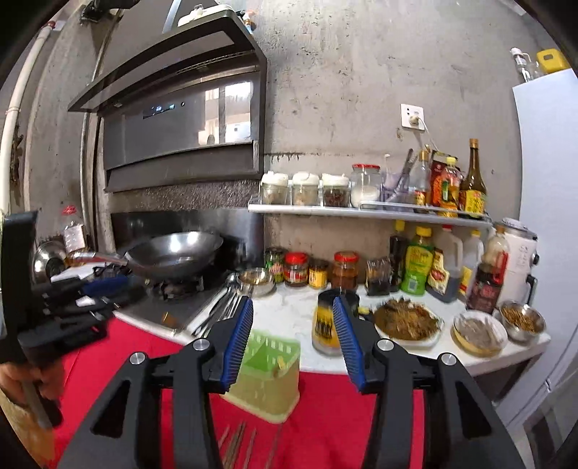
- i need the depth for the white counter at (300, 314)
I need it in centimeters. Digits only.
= 61.9
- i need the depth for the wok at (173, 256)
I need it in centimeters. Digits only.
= 78.1
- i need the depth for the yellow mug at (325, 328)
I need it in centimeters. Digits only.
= 42.5
